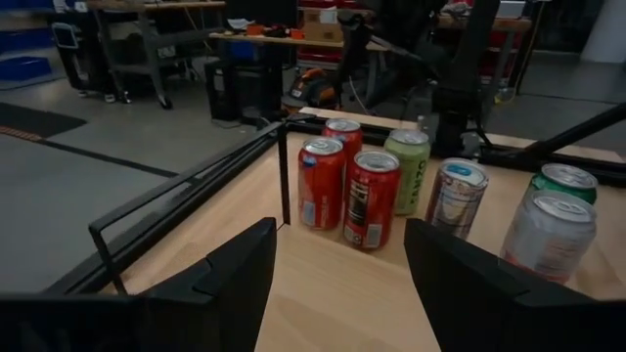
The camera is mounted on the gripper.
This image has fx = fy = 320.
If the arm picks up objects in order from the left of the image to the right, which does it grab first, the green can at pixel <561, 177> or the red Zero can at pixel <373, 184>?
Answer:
the red Zero can
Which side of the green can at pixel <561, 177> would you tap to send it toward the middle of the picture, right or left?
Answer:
right
